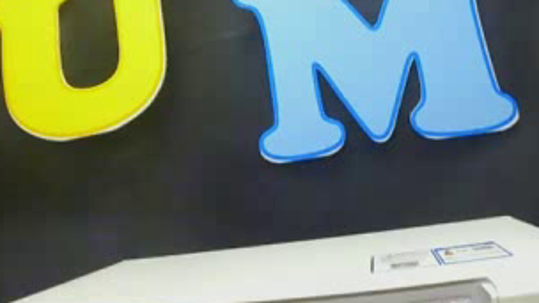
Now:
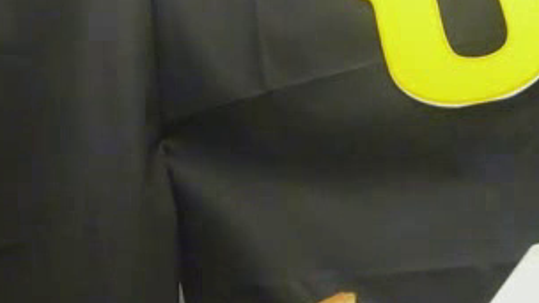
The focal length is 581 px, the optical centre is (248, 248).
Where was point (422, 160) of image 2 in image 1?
[40, 193]
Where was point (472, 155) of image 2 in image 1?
[87, 189]
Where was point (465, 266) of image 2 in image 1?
out of view
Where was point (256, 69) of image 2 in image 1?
out of view
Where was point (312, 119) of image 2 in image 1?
out of view
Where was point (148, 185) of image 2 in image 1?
out of view
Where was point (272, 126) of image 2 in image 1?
out of view
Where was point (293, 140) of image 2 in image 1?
out of view
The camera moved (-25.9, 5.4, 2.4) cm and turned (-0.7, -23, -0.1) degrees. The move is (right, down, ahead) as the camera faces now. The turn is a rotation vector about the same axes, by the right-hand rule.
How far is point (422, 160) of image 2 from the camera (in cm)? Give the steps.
In image 1: (40, 193)
Lens distortion: too large to triangulate
Depth ≈ 88.9 cm
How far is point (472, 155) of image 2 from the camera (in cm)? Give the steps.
In image 1: (87, 189)
Lens distortion: too large to triangulate
Depth ≈ 83.8 cm
